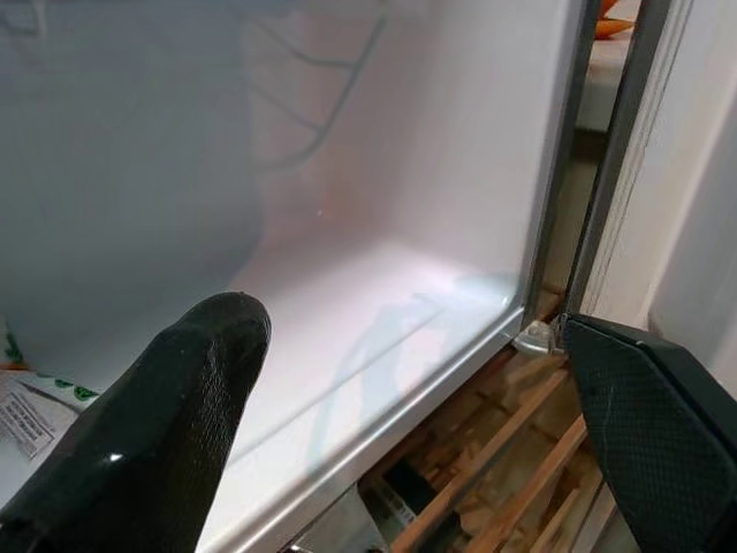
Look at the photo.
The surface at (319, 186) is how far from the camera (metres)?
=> 0.389
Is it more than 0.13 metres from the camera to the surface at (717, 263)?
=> Yes.
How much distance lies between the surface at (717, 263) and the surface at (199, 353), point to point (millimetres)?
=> 222
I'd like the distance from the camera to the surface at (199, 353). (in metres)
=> 0.069
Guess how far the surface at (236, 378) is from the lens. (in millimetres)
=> 83
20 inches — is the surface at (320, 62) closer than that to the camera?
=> Yes.
